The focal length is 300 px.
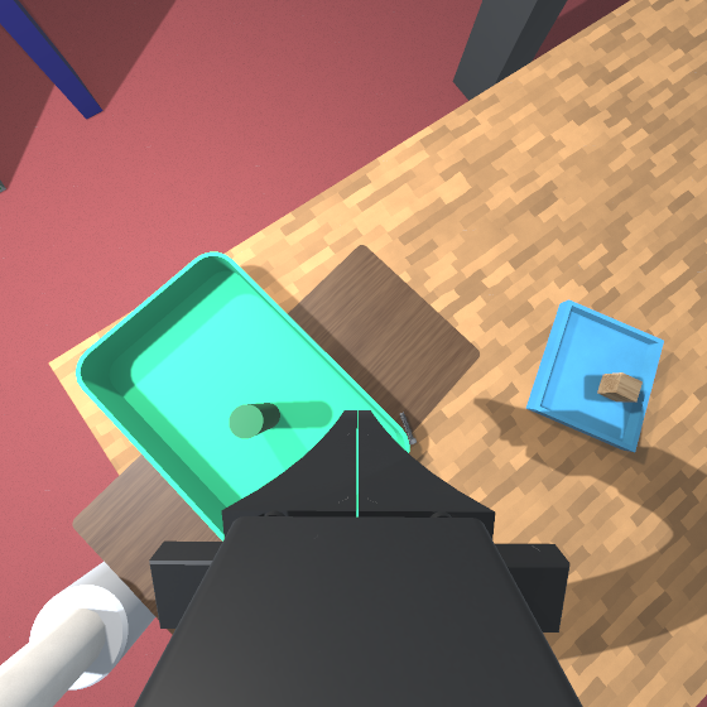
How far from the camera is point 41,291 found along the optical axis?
3.286 ft

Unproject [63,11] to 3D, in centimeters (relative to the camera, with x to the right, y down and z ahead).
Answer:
(-110.1, -129.8, 115.5)

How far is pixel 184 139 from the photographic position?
1109 mm

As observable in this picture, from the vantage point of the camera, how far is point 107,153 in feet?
3.556

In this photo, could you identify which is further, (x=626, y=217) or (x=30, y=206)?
(x=30, y=206)

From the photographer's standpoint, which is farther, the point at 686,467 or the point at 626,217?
the point at 626,217

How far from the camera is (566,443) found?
1.192 feet

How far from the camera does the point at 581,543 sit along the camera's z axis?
34.8 centimetres

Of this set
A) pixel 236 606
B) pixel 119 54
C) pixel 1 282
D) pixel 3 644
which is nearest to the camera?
pixel 236 606

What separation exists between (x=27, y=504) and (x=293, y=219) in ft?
3.982

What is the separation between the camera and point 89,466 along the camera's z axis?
3.065ft

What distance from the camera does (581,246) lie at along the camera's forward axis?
40.2cm

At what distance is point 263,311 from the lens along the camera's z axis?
36.1 centimetres

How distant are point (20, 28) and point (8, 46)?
1.674 ft

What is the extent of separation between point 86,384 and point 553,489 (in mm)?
518

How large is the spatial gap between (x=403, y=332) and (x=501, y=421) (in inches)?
6.20

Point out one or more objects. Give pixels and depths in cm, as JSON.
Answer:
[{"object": "bolt", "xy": [408, 429], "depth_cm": 34.8}, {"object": "cylinder", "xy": [253, 419], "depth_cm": 26.4}, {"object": "tray", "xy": [211, 371], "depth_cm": 34.8}, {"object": "cube", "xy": [620, 386], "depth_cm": 34.7}]

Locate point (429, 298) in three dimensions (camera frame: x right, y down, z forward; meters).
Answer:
(0.095, -0.069, 0.380)
